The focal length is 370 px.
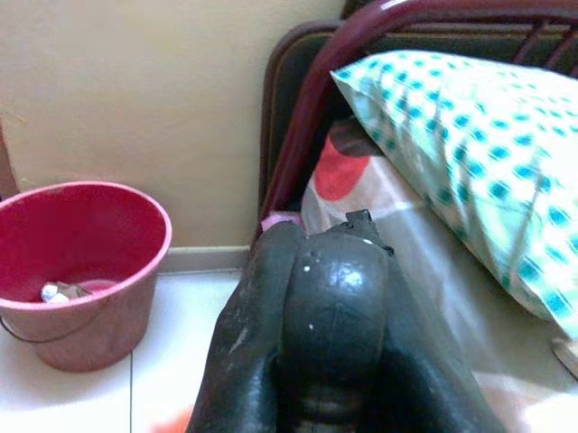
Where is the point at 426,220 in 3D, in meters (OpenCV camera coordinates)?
(0.146, 0.010, 0.401)

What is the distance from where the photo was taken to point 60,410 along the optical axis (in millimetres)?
663

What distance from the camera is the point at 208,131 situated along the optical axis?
0.681m

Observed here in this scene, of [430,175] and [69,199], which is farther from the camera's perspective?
[69,199]

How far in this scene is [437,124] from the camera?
0.385m

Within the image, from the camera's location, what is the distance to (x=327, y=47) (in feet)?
1.685

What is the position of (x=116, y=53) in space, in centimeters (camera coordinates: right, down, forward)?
(-26.5, -23.8, 55.6)

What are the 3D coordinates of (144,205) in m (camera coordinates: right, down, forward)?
(-0.275, -0.012, 0.691)

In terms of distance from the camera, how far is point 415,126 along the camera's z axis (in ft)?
1.323

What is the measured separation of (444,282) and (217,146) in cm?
49.3

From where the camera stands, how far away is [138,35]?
0.547 meters

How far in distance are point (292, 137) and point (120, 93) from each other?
0.287 m

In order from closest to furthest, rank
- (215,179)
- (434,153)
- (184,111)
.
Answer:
(434,153) → (184,111) → (215,179)

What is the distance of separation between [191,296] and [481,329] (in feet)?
2.204

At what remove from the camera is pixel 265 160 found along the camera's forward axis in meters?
0.706

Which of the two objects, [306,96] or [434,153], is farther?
[306,96]

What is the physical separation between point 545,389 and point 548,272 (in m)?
0.101

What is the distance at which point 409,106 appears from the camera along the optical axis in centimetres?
41.6

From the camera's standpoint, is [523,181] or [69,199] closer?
[523,181]

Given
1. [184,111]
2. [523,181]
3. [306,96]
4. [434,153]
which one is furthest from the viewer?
[184,111]

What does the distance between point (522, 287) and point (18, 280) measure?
0.775 metres

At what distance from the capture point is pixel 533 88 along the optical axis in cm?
42.7

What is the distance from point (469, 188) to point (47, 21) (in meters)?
0.580
